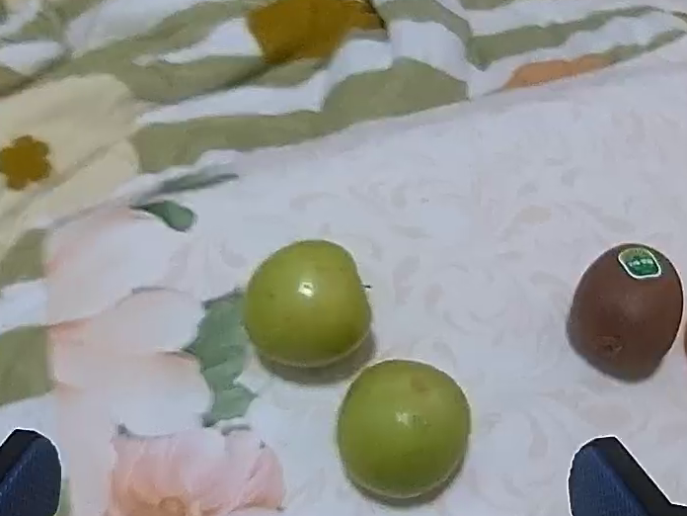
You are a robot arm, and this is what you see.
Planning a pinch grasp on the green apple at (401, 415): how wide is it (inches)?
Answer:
1.9 in
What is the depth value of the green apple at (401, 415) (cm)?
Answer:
20.9 cm
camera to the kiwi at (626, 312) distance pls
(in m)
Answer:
0.233 m
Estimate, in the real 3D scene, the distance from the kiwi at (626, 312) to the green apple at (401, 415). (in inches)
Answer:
4.3 in
